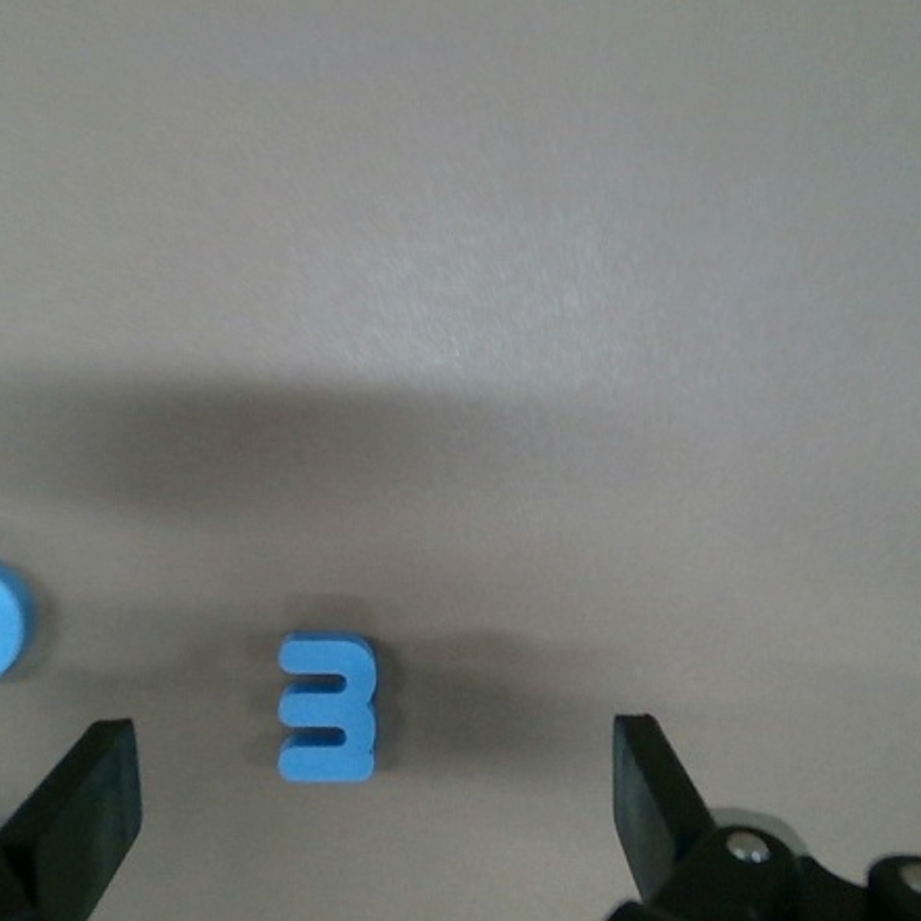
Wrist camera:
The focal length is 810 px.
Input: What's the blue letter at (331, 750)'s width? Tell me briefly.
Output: The blue letter at (331, 750) is roughly 0.9 in across.
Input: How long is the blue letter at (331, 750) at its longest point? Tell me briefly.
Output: The true length of the blue letter at (331, 750), not its pixel size, is 1.5 in.
